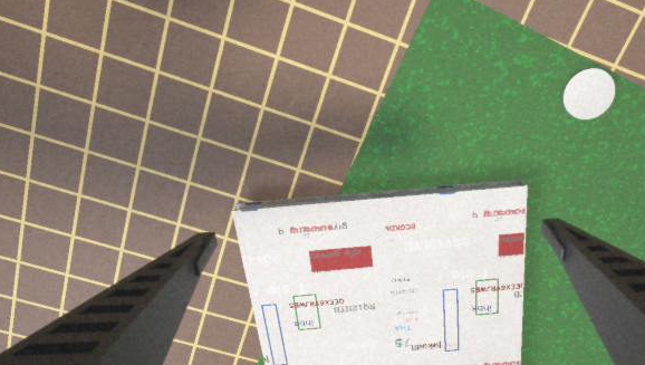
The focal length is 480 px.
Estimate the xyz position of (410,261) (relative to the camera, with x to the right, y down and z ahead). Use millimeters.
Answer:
(48, 44, 260)

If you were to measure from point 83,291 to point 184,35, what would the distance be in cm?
16.3

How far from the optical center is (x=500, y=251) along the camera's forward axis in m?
0.253

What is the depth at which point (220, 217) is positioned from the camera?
26.9 centimetres

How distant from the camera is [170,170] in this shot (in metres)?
0.261

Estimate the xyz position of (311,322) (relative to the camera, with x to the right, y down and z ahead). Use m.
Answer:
(-0.005, 0.080, 0.280)

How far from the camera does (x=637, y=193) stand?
244 millimetres

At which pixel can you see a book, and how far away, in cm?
[391,311], 27.3 cm

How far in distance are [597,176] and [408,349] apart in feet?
0.479

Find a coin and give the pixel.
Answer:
(588, 93)

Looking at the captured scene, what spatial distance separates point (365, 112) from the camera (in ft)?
0.787

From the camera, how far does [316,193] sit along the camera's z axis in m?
0.259

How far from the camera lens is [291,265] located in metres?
0.266

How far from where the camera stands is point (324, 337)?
0.930 feet

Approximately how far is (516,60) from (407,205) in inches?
3.55
